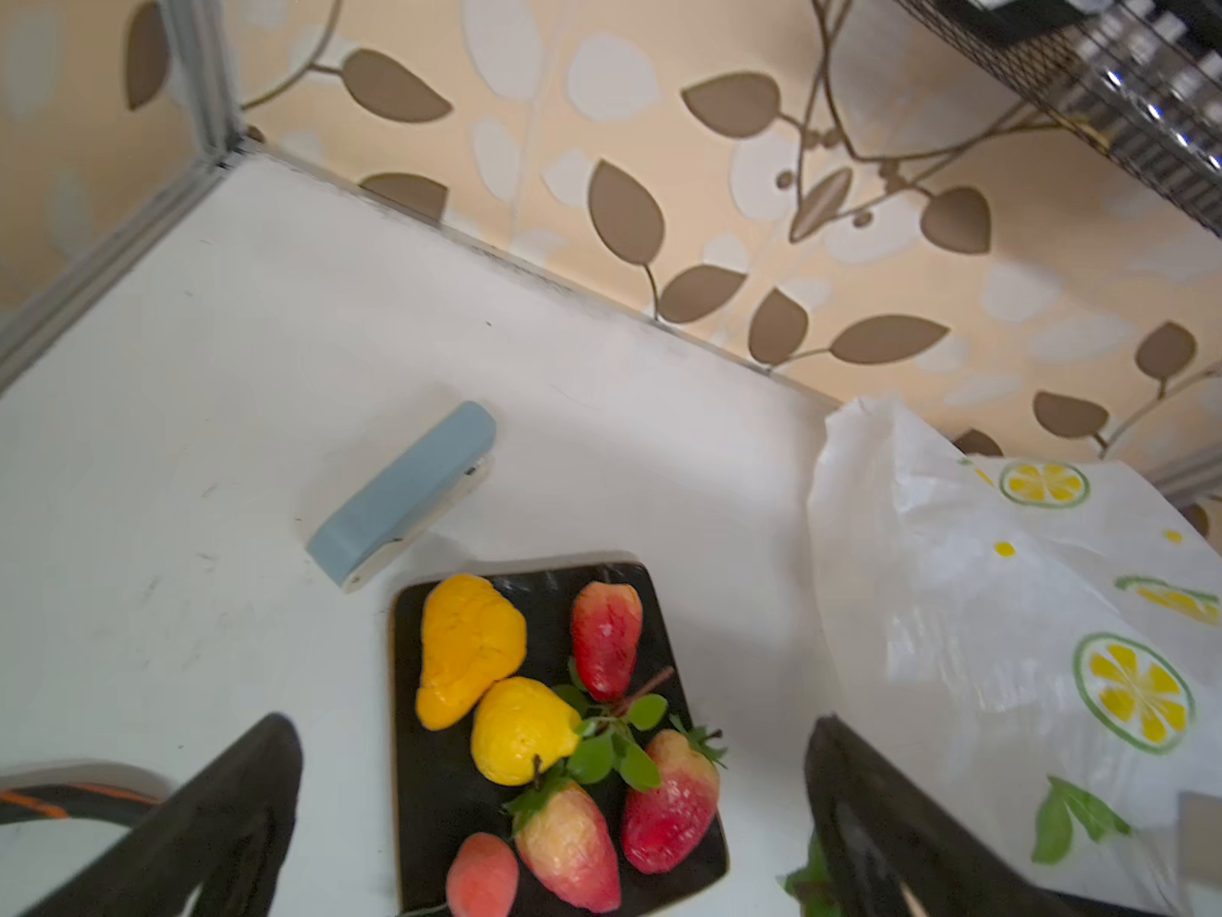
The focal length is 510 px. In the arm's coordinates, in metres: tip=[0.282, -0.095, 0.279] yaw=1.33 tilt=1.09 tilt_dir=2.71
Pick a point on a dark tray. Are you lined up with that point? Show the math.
Dark tray: at (447, 804)
Spot straight below the gripper: (395, 805)
Offset right in the image ~ 0.030 m
Offset up in the image ~ 0.001 m
Image right, in the arm's axes = (cos(yaw), sin(yaw)) = (cos(1.33), sin(1.33)) = (0.238, 0.971)
Image up, in the arm's axes = (-sin(yaw), cos(yaw)) = (-0.971, 0.238)
Move = offset right * image right + offset up * image up = 0.030 * (0.238, 0.971) + 0.001 * (-0.971, 0.238) = (0.006, 0.029) m
Goal = tip + move = (0.282, -0.095) + (0.006, 0.029) = (0.288, -0.066) m
Distance to move = sqrt(0.006**2 + 0.029**2) = 0.030 m
Lined up (within 0.02 m)? 0.030 >= 0.02, so no
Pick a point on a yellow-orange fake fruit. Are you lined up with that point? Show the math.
Yellow-orange fake fruit: at (473, 628)
Spot straight below the gripper: (395, 805)
Offset right in the image ~ 0.026 m
Offset up in the image ~ 0.080 m
Image right, in the arm's axes = (cos(yaw), sin(yaw)) = (cos(1.33), sin(1.33)) = (0.238, 0.971)
Image up, in the arm's axes = (-sin(yaw), cos(yaw)) = (-0.971, 0.238)
Move = offset right * image right + offset up * image up = 0.026 * (0.238, 0.971) + 0.080 * (-0.971, 0.238) = (-0.071, 0.044) m
Goal = tip + move = (0.282, -0.095) + (-0.071, 0.044) = (0.211, -0.051) m
Distance to move = sqrt((-0.071)**2 + 0.044**2) = 0.084 m
Lined up (within 0.02 m)? 0.084 >= 0.02, so no
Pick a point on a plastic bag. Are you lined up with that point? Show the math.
Plastic bag: at (1058, 654)
Spot straight below the gripper: (395, 805)
Offset right in the image ~ 0.384 m
Offset up in the image ~ 0.074 m
Image right, in the arm's axes = (cos(yaw), sin(yaw)) = (cos(1.33), sin(1.33)) = (0.238, 0.971)
Image up, in the arm's axes = (-sin(yaw), cos(yaw)) = (-0.971, 0.238)
Move = offset right * image right + offset up * image up = 0.384 * (0.238, 0.971) + 0.074 * (-0.971, 0.238) = (0.020, 0.390) m
Goal = tip + move = (0.282, -0.095) + (0.020, 0.390) = (0.302, 0.295) m
Distance to move = sqrt(0.020**2 + 0.390**2) = 0.391 m
Lined up (within 0.02 m)? 0.391 >= 0.02, so no
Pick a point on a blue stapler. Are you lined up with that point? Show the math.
Blue stapler: at (442, 466)
Spot straight below the gripper: (395, 805)
Offset right in the image ~ -0.003 m
Offset up in the image ~ 0.185 m
Image right, in the arm's axes = (cos(yaw), sin(yaw)) = (cos(1.33), sin(1.33)) = (0.238, 0.971)
Image up, in the arm's axes = (-sin(yaw), cos(yaw)) = (-0.971, 0.238)
Move = offset right * image right + offset up * image up = -0.003 * (0.238, 0.971) + 0.185 * (-0.971, 0.238) = (-0.180, 0.041) m
Goal = tip + move = (0.282, -0.095) + (-0.180, 0.041) = (0.102, -0.054) m
Distance to move = sqrt((-0.180)**2 + 0.041**2) = 0.185 m
Lined up (within 0.02 m)? 0.185 >= 0.02, so no
